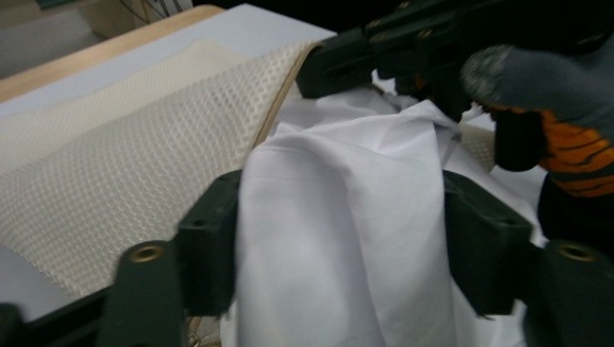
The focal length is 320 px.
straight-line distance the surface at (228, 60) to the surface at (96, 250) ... 28.3 centimetres
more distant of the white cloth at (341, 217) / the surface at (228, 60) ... The surface at (228, 60)
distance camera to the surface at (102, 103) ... 30.9 centimetres
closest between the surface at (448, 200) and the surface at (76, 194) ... The surface at (448, 200)
